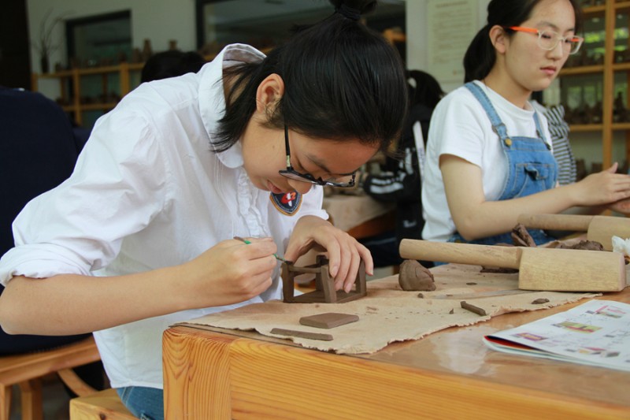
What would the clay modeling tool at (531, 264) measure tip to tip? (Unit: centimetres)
34 cm end to end.

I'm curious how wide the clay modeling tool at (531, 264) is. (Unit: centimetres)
It measures about 6 cm.

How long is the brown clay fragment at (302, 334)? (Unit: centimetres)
Around 8 cm long.

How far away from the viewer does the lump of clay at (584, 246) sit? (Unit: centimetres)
It's roughly 168 cm from the lens.

